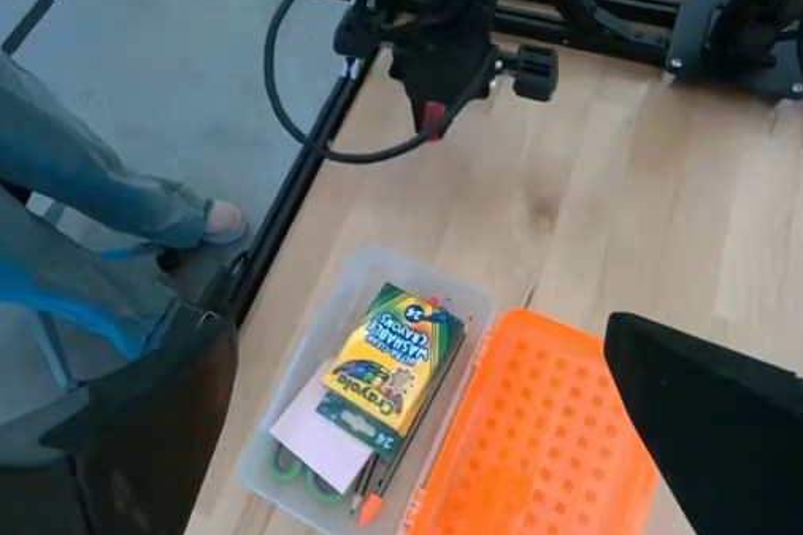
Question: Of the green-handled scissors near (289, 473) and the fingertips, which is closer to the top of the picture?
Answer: the fingertips

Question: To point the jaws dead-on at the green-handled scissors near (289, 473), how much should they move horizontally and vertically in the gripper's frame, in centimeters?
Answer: 8 cm to the left, 25 cm down

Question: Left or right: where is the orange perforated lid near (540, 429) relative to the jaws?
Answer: right

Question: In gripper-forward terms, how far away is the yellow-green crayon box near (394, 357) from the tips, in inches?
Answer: 10 in

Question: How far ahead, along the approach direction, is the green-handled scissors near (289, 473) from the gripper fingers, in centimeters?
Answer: 22 cm

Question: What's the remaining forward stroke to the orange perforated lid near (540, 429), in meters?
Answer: 0.24 m

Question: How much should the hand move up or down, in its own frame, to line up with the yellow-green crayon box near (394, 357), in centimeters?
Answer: 16 cm down

